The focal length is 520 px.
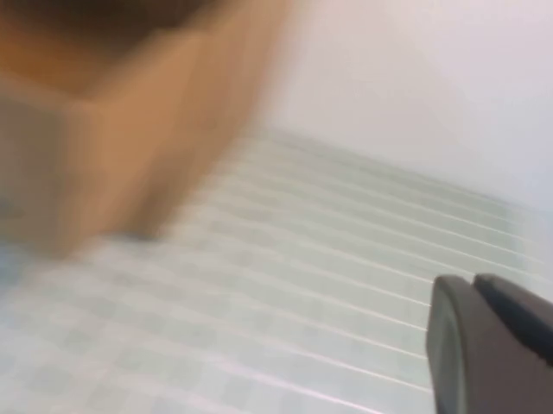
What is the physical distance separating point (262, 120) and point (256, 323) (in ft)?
1.359

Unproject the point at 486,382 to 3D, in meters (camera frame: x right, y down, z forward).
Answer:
(0.030, 0.023, 0.072)

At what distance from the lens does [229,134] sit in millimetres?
708

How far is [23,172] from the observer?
29.3cm

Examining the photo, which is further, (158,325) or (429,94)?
(429,94)

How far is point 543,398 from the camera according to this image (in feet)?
0.222

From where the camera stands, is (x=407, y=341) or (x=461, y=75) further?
(x=461, y=75)

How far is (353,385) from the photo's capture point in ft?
1.536

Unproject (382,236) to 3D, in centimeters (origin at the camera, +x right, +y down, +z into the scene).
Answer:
(14.3, 3.0, 66.2)

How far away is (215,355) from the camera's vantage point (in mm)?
461

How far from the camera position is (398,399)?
0.466 m

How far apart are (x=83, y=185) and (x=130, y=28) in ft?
1.157

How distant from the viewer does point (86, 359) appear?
430mm

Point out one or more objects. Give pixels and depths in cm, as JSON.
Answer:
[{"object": "pale wall", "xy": [415, 78], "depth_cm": 73.7}]

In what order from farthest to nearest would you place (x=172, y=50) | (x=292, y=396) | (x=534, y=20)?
(x=534, y=20) > (x=292, y=396) > (x=172, y=50)

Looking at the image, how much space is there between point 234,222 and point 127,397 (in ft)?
0.841

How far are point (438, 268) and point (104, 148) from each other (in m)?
0.448

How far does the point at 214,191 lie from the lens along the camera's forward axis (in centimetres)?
66.0
